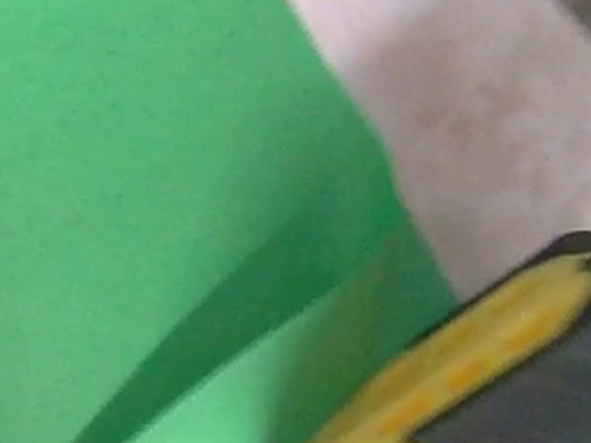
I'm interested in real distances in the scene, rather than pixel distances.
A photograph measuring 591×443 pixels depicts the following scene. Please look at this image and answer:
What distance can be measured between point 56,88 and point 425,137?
3.02 inches

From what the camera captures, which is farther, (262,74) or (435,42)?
(435,42)

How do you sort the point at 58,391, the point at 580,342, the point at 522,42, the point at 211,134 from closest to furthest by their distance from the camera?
1. the point at 580,342
2. the point at 58,391
3. the point at 211,134
4. the point at 522,42

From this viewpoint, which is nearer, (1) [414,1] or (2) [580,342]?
(2) [580,342]

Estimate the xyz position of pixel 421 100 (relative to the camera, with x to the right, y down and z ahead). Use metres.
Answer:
(0.025, -0.024, 0.186)

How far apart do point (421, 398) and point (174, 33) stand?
0.073 meters

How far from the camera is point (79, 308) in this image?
0.139 metres

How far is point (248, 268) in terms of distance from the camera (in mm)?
158

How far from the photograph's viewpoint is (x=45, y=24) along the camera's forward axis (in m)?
0.144

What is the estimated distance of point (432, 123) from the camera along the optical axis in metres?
0.187

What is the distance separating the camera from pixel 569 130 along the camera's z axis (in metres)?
0.211

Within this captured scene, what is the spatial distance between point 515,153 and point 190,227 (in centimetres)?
8.1

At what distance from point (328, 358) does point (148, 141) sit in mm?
50

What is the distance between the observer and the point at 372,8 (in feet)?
0.600

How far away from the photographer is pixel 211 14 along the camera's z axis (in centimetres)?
16.2

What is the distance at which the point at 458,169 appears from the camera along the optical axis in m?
0.190

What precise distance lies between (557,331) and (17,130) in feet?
0.276

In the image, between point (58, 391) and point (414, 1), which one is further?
point (414, 1)

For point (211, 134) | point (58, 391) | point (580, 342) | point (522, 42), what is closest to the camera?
point (580, 342)

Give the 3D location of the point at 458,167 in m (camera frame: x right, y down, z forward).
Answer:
(0.033, -0.011, 0.190)

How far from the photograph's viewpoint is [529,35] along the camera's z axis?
208 millimetres

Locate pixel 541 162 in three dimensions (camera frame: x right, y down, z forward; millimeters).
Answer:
(53, -13, 204)

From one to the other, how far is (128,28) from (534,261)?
0.079 m
